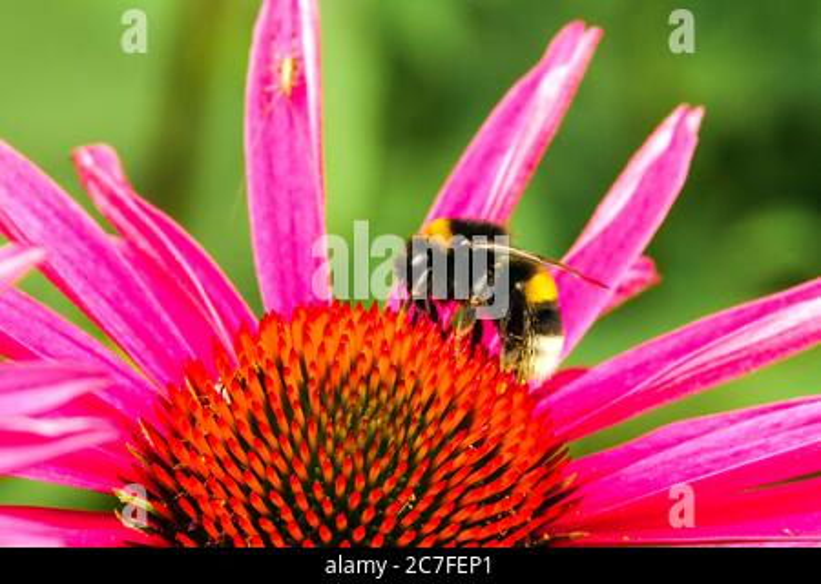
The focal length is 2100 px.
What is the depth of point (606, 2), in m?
0.20
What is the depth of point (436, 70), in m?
0.21
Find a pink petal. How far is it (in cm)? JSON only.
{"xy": [626, 221], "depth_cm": 18.1}
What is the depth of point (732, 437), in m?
0.16
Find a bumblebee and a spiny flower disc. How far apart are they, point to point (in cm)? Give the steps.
Bumblebee: at (488, 291), depth ~ 17.3 cm
Spiny flower disc: at (351, 440), depth ~ 16.1 cm
Difference across the image ~ 1.6 cm
Depth difference = 17.3 - 16.1 = 1.2 cm
Distance = sqrt(difference across the image**2 + depth difference**2) = sqrt(1.6**2 + 1.2**2) = 2.0 cm
